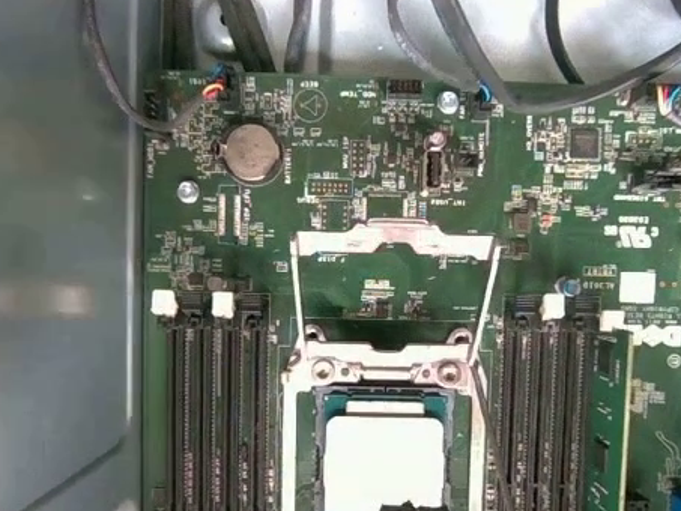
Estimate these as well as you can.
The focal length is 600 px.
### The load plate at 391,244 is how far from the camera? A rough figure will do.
0.23 m

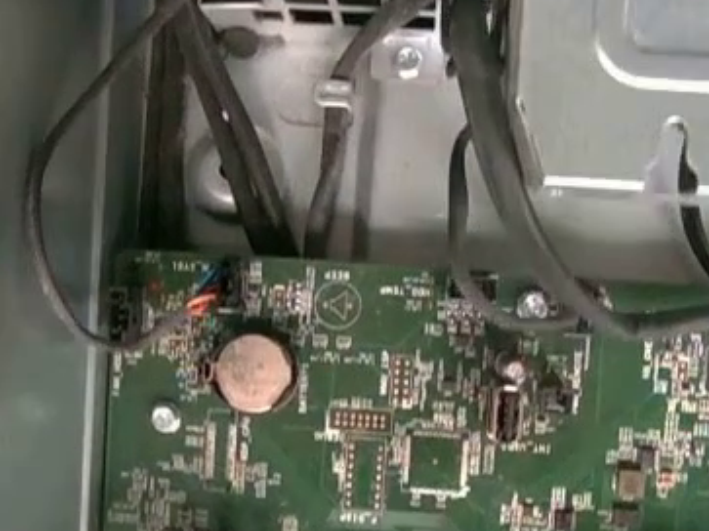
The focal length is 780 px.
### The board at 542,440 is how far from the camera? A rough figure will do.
0.20 m

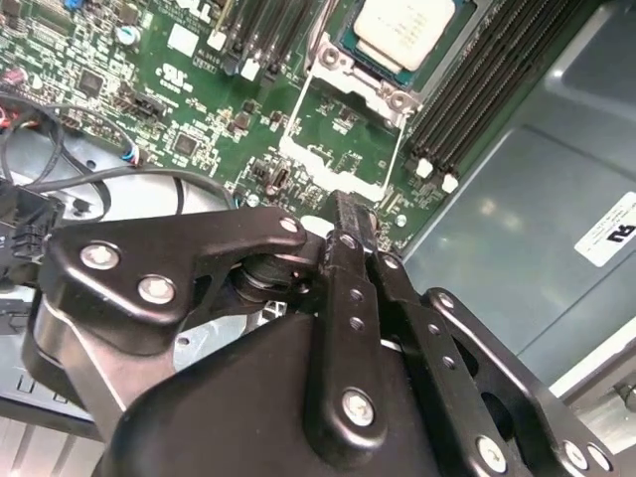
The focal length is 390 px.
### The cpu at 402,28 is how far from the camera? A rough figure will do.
0.21 m

